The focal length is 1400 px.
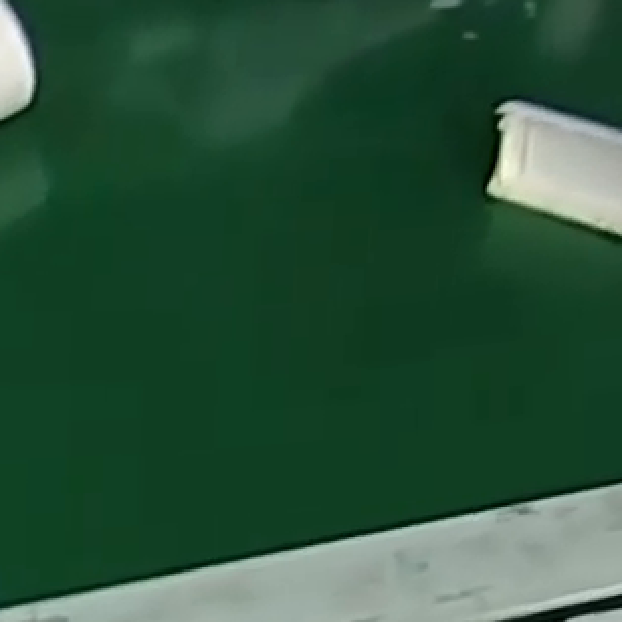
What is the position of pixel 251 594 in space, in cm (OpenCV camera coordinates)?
(-1.9, 9.1, 44.4)

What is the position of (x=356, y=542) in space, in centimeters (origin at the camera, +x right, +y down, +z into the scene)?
(1.5, 7.6, 45.8)

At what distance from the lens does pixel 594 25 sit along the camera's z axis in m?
0.874

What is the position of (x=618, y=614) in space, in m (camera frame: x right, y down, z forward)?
(0.096, 0.095, 0.430)

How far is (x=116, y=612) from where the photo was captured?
1.426 ft

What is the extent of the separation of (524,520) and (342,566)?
63 mm

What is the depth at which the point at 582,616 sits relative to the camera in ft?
1.411

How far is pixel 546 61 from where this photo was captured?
0.902 m

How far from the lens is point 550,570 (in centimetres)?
44.9

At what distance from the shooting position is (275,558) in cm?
45.4

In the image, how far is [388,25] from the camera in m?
0.711

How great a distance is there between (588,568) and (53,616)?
17.1cm

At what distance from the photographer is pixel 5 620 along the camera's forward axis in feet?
1.402

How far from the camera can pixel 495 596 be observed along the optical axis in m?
0.439
